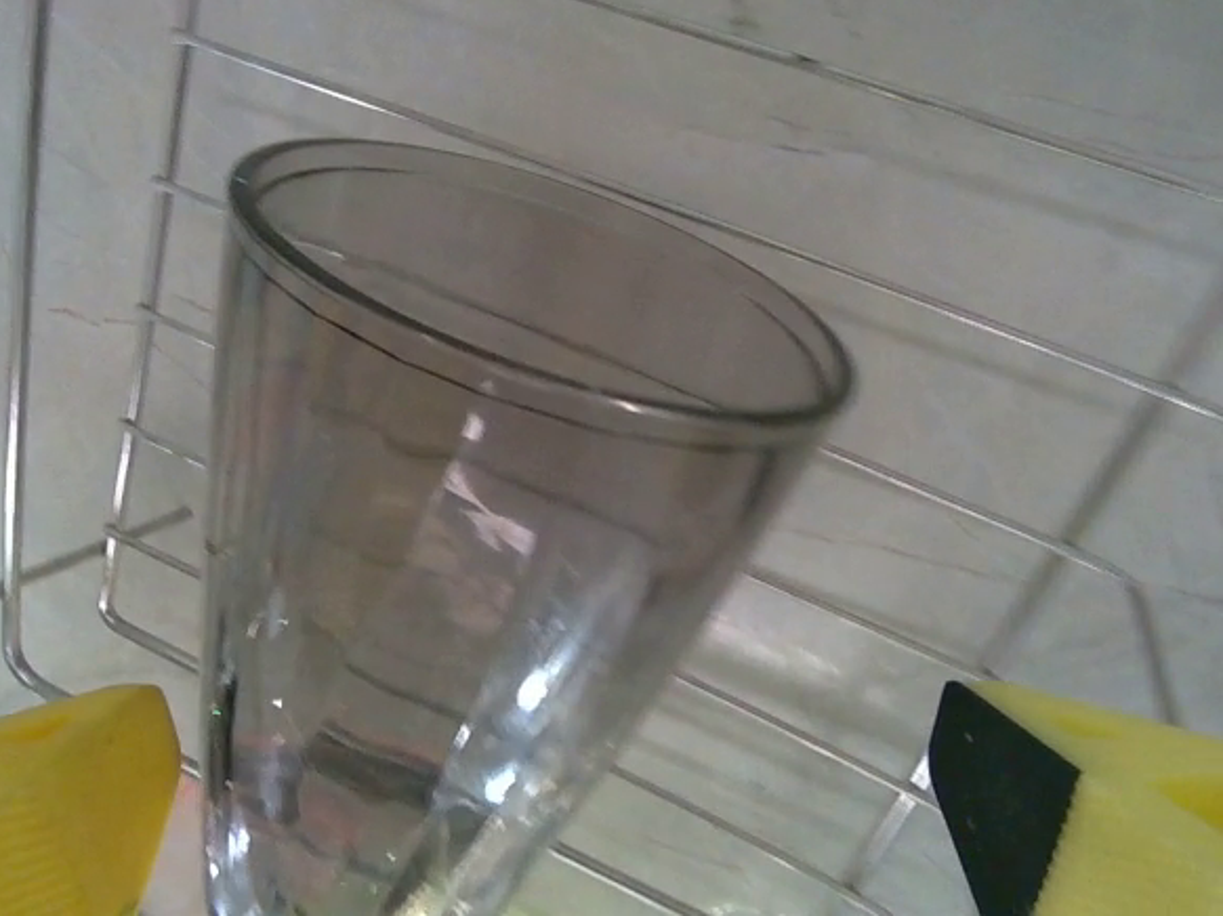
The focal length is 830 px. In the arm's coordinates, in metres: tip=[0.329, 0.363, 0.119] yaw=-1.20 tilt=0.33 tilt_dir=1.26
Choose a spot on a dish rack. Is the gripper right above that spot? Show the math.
Dish rack: pixel (133, 538)
Going straight down, the gripper lands at: (667, 458)
Error right in the image: about -0.156 m
Error up in the image: about -0.038 m
Image right, in the arm's axes = (cos(yaw), sin(yaw)) = (cos(-1.20), sin(-1.20)) = (0.362, -0.932)
Image up, in the arm's axes = (-sin(yaw), cos(yaw)) = (0.932, 0.362)
Move = error right * image right + error up * image up = -0.156 * (0.362, -0.932) + (-0.038) * (0.932, 0.362) = (-0.092, 0.132) m
Goal = tip + move = (0.329, 0.363) + (-0.092, 0.132) = (0.237, 0.495) m
Length of the move = sqrt((-0.092)^2 + 0.132^2) = 0.161 m
Lined up (within 0.02 m)? 0.161 >= 0.02, so no
